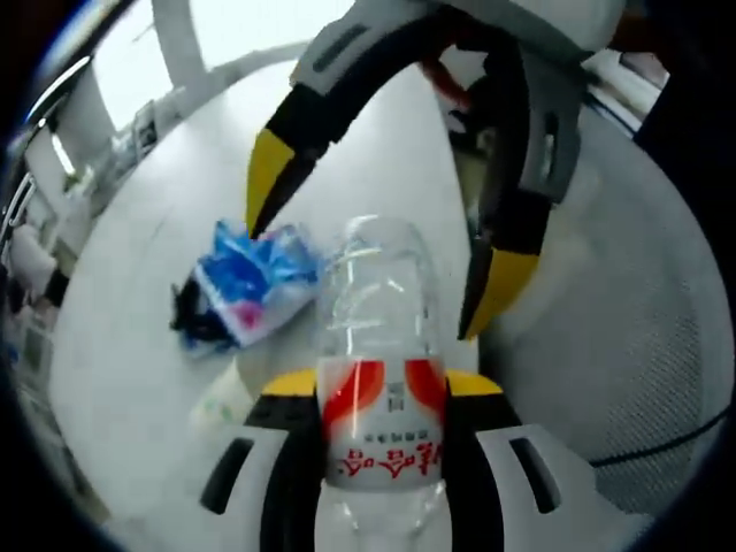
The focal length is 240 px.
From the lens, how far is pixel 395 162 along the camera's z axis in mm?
373

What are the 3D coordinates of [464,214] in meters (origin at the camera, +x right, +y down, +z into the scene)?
(0.116, -0.077, 0.309)

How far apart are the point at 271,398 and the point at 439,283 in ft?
0.70

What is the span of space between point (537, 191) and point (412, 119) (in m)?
0.50

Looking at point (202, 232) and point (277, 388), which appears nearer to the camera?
point (277, 388)

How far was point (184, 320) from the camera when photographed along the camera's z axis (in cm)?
21.1

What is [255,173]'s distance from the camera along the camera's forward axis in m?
0.09

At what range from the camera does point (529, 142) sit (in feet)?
0.21

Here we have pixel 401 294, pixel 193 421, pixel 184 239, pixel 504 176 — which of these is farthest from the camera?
pixel 184 239

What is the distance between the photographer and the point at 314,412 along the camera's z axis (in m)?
0.07

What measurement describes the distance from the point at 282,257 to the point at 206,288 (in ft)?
0.31

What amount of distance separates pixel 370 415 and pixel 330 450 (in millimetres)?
21

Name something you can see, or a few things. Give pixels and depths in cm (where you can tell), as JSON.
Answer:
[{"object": "clear plastic bottle", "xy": [377, 345]}, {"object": "blue packet", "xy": [248, 282], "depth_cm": 21.2}]

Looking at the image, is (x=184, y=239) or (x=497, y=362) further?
(x=184, y=239)

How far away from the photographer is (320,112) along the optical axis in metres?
0.07

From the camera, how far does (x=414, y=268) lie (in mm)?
106

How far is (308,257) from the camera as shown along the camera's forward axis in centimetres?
25.7

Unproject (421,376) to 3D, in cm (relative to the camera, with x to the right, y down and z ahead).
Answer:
(1.5, 3.6, 7.7)
